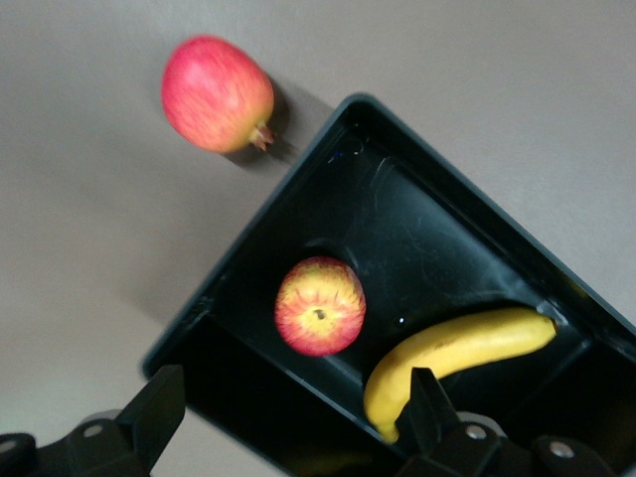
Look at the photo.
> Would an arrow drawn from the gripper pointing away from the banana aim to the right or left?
Left
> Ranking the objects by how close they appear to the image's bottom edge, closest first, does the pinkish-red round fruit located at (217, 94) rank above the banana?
No
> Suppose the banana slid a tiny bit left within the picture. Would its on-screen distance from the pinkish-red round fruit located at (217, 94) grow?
No
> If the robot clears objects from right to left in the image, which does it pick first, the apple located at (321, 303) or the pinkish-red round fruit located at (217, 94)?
The apple
